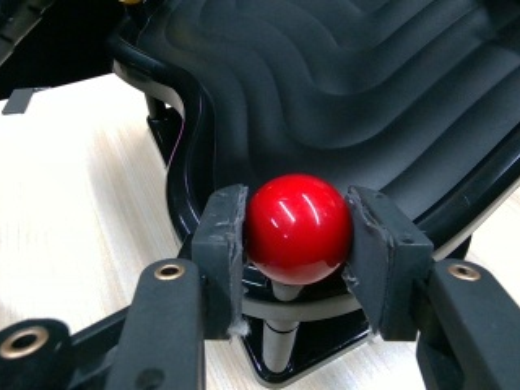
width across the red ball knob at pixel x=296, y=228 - 25mm
